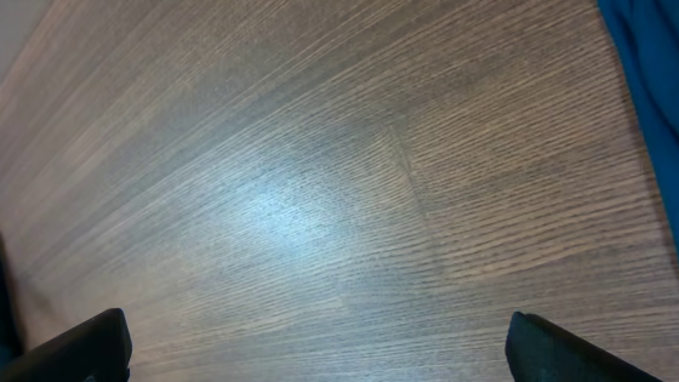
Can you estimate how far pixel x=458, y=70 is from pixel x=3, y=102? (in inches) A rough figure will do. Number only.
22
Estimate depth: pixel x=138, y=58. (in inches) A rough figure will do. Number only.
13
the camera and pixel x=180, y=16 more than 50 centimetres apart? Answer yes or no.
No.
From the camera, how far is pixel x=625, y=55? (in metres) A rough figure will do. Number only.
0.17
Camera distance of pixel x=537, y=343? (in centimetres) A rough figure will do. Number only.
8
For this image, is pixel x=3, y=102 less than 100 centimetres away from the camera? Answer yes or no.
Yes.
